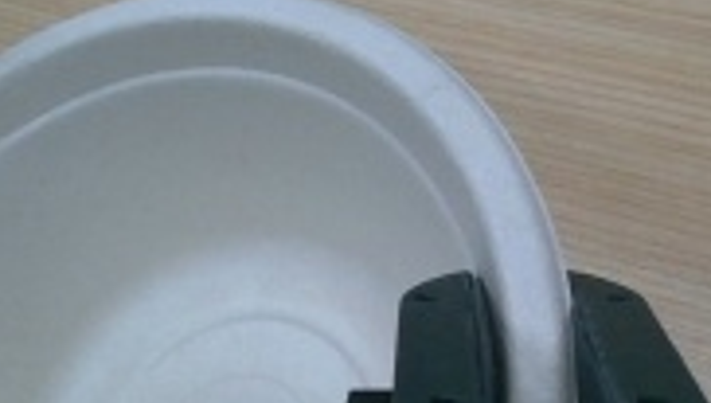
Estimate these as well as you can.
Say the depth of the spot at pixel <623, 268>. 152 millimetres or so.
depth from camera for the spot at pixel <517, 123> About 177 millimetres from the camera.
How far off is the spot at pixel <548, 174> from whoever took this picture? I'd estimate 168 millimetres.
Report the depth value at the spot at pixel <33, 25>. The depth is 243 millimetres.
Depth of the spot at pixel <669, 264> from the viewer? Somewhere near 150 millimetres.
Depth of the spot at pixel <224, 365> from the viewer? It's about 160 millimetres away.
